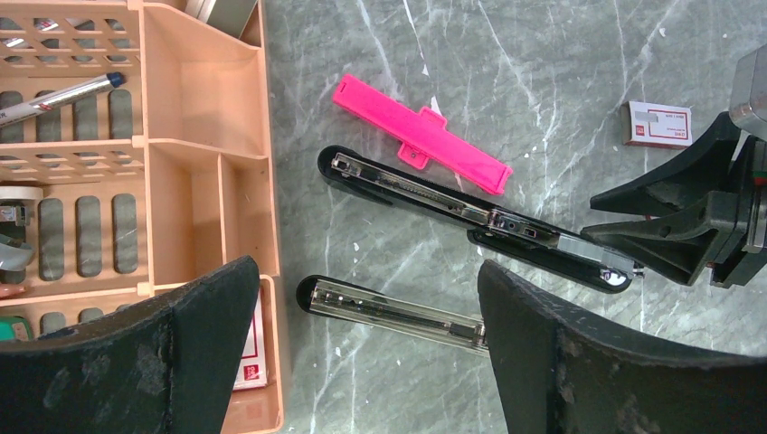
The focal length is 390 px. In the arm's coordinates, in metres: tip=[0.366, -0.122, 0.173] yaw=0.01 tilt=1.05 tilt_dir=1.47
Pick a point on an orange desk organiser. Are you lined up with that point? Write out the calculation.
Orange desk organiser: at (193, 165)
Going straight down, the gripper lands at: (337, 272)
Error right in the picture: about -0.102 m
Error up in the picture: about 0.070 m
Picture right, in the arm's axes = (cos(yaw), sin(yaw)) = (cos(0.01), sin(0.01)) = (1.000, 0.010)
Picture up, in the arm's axes = (-sin(yaw), cos(yaw)) = (-0.010, 1.000)
Move = error right * picture right + error up * picture up = -0.102 * (1.000, 0.010) + 0.070 * (-0.010, 1.000) = (-0.103, 0.069) m
Goal = tip + move = (0.366, -0.122) + (-0.103, 0.069) = (0.263, -0.053) m
Distance to move = sqrt((-0.103)^2 + 0.069^2) = 0.124 m
Lined up (within 0.02 m)? 0.124 >= 0.02, so no
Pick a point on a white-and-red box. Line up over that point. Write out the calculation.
White-and-red box: at (656, 124)
Going straight down, the gripper lands at: (337, 272)
Error right in the picture: about 0.293 m
Error up in the picture: about 0.141 m
Picture right, in the arm's axes = (cos(yaw), sin(yaw)) = (cos(0.01), sin(0.01)) = (1.000, 0.010)
Picture up, in the arm's axes = (-sin(yaw), cos(yaw)) = (-0.010, 1.000)
Move = error right * picture right + error up * picture up = 0.293 * (1.000, 0.010) + 0.141 * (-0.010, 1.000) = (0.292, 0.144) m
Goal = tip + move = (0.366, -0.122) + (0.292, 0.144) = (0.658, 0.022) m
Distance to move = sqrt(0.292^2 + 0.144^2) = 0.326 m
Lined up to begin with (within 0.02 m)? 0.326 >= 0.02, so no
